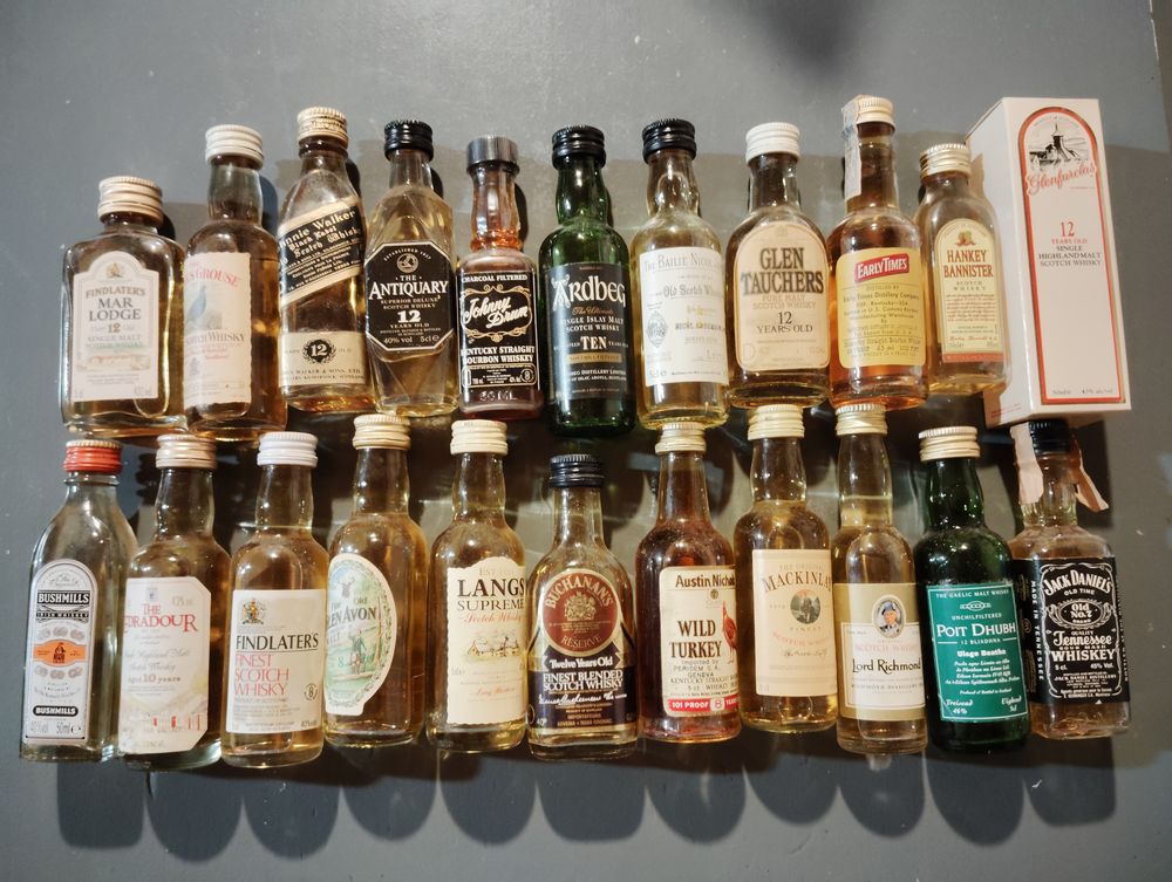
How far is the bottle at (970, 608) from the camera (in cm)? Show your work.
Opposite edges: (948, 426), (982, 751)
Real span: about 12.0 cm
Span in pixels = sqrt((982 - 948)^2 + (751 - 426)^2) = 327 px
Focal length: about 950 px
Distance = focal length * real span / span in pixels = 950 * 12.0 / 327 = 34.9 cm
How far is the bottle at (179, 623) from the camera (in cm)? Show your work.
Opposite edges: (185, 433), (166, 769)
Real span: about 12.2 cm
Span in pixels = sqrt((185 - 166)^2 + (769 - 433)^2) = 337 px
Distance = focal length * real span / span in pixels = 950 * 12.2 / 337 = 34.4 cm
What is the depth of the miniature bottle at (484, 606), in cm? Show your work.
Opposite edges: (477, 420), (477, 752)
Real span: about 12.0 cm
Span in pixels = 752 - 420 = 332 px
Distance = focal length * real span / span in pixels = 950 * 12.0 / 332 = 34.3 cm
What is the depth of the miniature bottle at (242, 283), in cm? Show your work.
Opposite edges: (236, 123), (234, 443)
Real span: about 12.0 cm
Span in pixels = sqrt((236 - 234)^2 + (443 - 123)^2) = 320 px
Distance = focal length * real span / span in pixels = 950 * 12.0 / 320 = 35.6 cm
